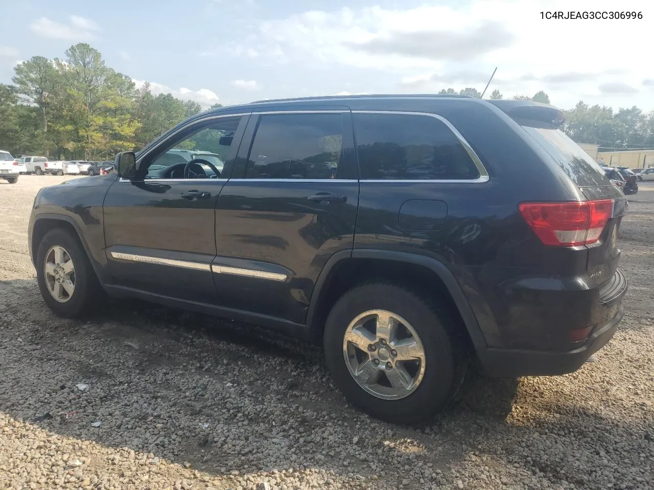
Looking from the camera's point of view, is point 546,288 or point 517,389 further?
point 517,389

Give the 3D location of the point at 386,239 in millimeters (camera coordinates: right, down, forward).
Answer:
(332, -30, 2713)

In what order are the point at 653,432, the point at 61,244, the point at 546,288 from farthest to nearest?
the point at 61,244
the point at 653,432
the point at 546,288

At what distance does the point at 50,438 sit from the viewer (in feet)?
8.77

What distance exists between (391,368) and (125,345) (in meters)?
2.29

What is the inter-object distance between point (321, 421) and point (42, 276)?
315 cm

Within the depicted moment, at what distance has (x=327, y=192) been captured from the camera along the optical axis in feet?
9.71

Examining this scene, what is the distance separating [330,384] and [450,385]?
97cm

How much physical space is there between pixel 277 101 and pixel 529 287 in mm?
2152

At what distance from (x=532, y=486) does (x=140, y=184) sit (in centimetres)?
335

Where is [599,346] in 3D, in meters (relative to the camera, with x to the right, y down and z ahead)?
(1.46, 0.55, 2.61)

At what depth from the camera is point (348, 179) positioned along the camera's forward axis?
2.95 metres

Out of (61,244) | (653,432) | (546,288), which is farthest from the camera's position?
(61,244)

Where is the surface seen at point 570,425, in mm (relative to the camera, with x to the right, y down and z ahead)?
(1434, 1062, 2861)

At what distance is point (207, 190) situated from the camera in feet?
11.4

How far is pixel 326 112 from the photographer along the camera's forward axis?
319cm

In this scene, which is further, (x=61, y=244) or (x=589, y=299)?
(x=61, y=244)

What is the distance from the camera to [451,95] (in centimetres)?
294

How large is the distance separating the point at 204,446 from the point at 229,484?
35 centimetres

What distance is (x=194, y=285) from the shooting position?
142 inches

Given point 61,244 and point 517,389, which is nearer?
point 517,389

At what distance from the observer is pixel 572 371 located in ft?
8.10

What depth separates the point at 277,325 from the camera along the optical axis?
3.28 meters
